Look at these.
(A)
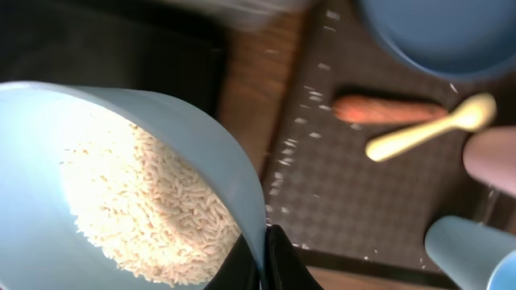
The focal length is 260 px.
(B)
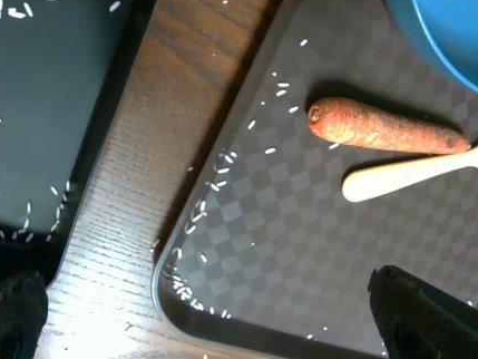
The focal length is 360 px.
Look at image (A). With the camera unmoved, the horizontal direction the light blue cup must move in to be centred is right.
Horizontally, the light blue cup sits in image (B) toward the right.
